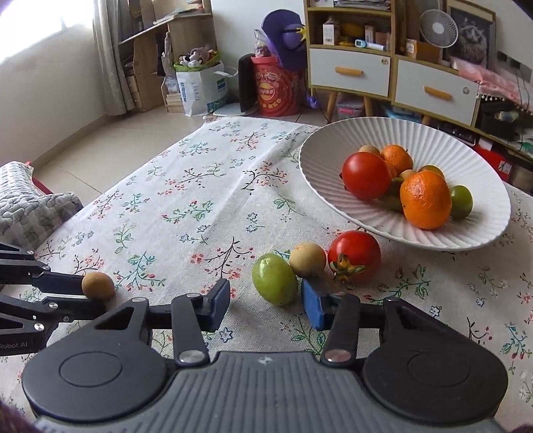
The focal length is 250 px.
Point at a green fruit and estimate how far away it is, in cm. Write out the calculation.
Pixel: (272, 275)
Endpoints: (256, 261), (294, 299)
Span in the image = √((294 - 256)² + (299 - 261)²) = 54 px
Physical span ≈ 3.3 cm
Depth = focal length × physical span / span in the image = 250 × 3.3 / 54 = 15.3 cm
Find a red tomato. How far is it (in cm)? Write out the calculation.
Pixel: (352, 250)
Endpoints: (354, 230), (354, 283)
Span in the image = 283 - 230 = 53 px
Physical span ≈ 3.4 cm
Depth = focal length × physical span / span in the image = 250 × 3.4 / 53 = 16.0 cm
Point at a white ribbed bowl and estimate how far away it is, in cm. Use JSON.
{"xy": [326, 149], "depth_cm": 23.4}
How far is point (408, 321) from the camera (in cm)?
7.2
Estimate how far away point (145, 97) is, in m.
1.710
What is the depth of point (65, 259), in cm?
20.6
